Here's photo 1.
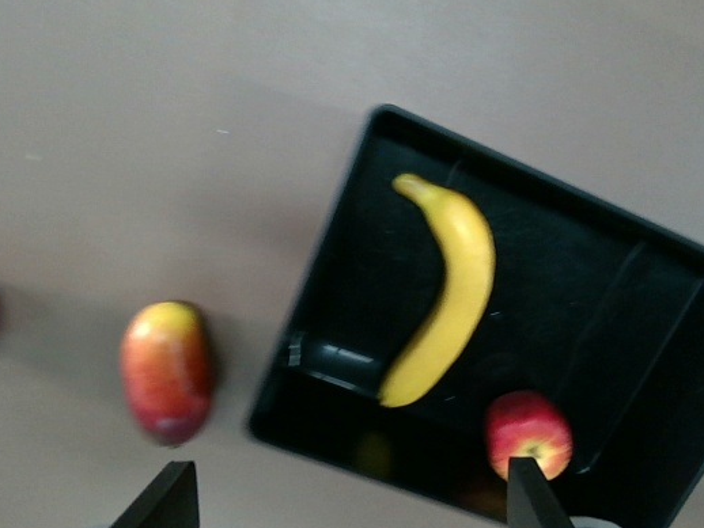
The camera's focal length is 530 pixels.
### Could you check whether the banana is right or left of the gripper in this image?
right

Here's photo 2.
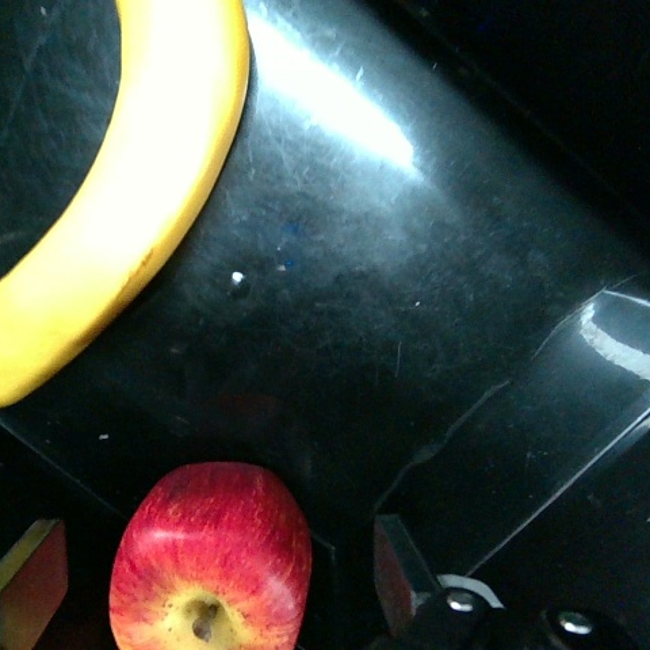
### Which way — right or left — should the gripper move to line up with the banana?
left

